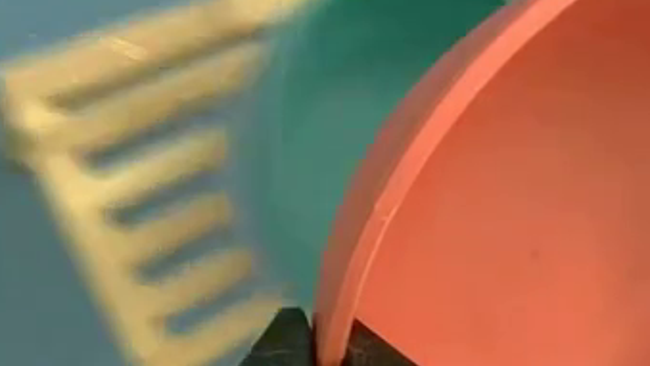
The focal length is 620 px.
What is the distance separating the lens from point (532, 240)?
0.450 ft

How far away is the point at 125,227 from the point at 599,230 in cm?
19.3

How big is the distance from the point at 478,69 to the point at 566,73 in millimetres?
44

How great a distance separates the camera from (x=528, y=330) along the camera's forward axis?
14.1 centimetres

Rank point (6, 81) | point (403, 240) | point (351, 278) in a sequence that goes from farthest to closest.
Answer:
1. point (6, 81)
2. point (403, 240)
3. point (351, 278)

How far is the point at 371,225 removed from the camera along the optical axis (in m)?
0.09

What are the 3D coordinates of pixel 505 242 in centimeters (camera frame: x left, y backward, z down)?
(-3.7, -13.4, 1.3)

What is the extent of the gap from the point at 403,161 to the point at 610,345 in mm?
94

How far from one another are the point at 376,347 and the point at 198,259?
0.689ft

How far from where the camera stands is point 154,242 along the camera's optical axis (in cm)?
26.8

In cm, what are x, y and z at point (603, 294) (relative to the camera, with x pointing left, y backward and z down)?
(-6.3, -14.7, 2.6)

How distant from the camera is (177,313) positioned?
0.898ft

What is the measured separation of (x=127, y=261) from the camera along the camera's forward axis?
0.26 metres

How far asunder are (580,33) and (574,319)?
0.07m

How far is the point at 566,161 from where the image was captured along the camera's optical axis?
134mm

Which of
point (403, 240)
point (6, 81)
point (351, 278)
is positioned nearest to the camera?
point (351, 278)

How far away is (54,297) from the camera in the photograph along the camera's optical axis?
0.37 metres

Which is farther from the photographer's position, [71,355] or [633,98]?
[71,355]

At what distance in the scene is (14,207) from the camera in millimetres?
366

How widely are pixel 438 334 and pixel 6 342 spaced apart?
1.069 feet

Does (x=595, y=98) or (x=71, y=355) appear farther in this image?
(x=71, y=355)

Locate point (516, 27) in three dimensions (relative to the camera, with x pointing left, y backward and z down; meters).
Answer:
(-0.024, -0.085, -0.020)

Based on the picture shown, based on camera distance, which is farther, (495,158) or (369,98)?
(369,98)
